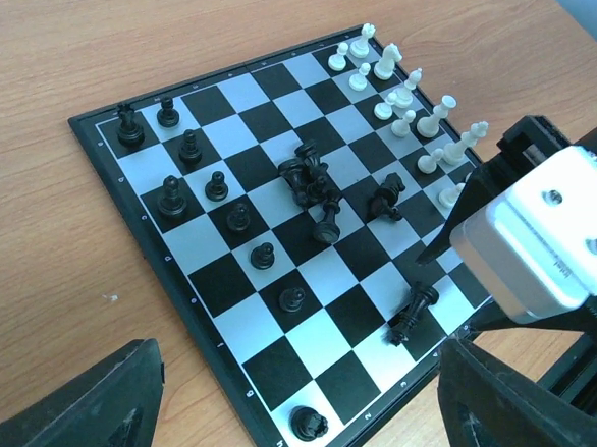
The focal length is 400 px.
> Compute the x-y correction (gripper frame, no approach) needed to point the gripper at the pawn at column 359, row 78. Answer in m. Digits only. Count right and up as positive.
(0.051, 0.038)
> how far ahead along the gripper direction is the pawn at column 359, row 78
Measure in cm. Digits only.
29.4
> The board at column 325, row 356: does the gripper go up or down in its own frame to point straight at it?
down
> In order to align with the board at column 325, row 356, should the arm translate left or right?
right
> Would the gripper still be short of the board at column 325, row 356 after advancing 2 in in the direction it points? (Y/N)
Y
